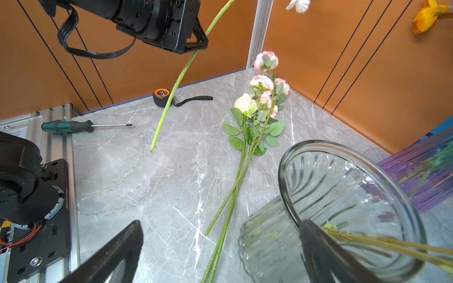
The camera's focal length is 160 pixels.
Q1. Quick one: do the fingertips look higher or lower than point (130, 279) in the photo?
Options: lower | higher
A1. higher

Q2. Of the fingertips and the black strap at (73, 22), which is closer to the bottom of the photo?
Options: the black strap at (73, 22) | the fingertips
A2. the fingertips

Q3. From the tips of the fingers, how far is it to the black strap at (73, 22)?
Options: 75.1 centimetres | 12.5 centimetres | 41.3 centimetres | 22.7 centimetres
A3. 22.7 centimetres

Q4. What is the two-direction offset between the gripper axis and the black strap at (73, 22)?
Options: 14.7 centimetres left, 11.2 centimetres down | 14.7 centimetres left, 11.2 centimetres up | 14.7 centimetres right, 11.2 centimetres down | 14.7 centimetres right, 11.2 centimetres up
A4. 14.7 centimetres left, 11.2 centimetres up

